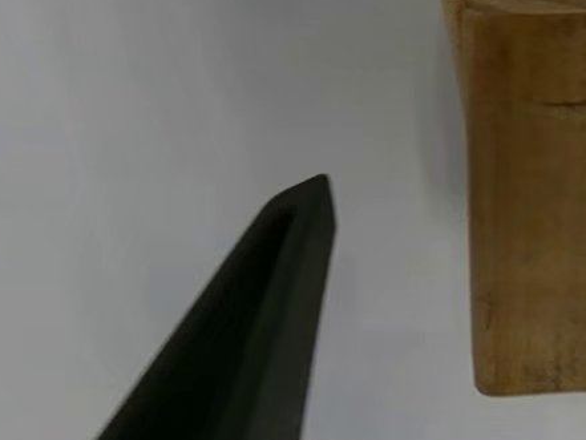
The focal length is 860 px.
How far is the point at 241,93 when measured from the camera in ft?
0.65

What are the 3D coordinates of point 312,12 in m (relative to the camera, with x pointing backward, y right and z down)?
(-0.189, 0.005, -0.045)

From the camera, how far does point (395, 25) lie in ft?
0.61

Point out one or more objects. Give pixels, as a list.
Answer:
- rectangular building block (570, 212)

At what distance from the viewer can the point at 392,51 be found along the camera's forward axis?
0.19 m

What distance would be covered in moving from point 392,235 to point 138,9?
7.4 cm

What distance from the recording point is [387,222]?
0.669 feet

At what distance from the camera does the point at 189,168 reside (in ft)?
0.68

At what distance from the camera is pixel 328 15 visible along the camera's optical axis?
18.9 centimetres

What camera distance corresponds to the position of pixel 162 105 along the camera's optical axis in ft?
0.66

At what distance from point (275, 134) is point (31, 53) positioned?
2.12 inches

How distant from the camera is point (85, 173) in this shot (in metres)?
0.21

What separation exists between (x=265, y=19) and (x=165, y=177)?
0.143ft

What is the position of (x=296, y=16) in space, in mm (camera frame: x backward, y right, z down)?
(-190, 2, -44)
